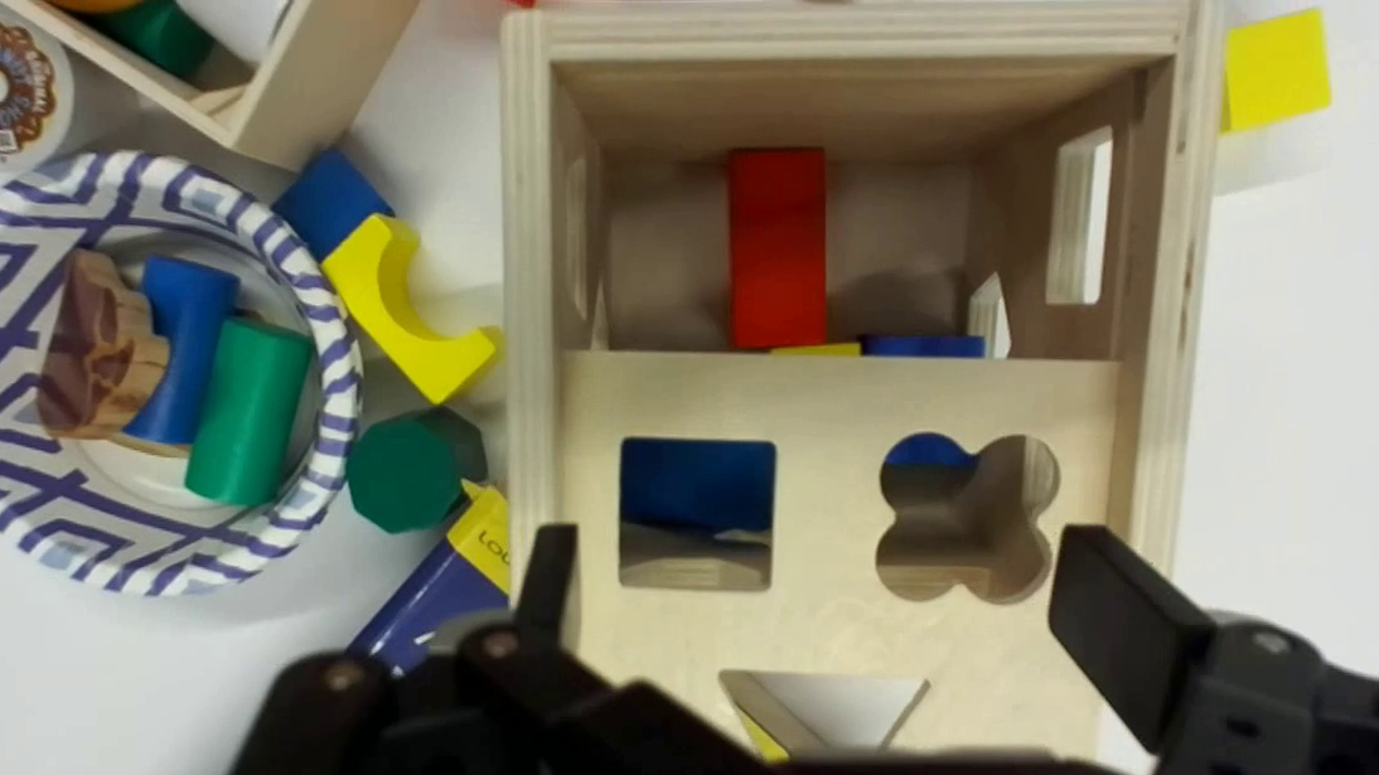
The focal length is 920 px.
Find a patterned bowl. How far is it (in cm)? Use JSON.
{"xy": [83, 499], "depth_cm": 33.1}
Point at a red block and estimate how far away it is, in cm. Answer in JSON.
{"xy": [778, 178], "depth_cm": 27.2}
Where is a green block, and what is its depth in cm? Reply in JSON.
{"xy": [420, 451], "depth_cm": 29.4}
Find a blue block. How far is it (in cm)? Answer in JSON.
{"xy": [330, 199], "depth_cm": 30.1}
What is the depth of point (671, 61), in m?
0.178
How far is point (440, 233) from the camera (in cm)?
32.3
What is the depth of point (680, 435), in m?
0.193
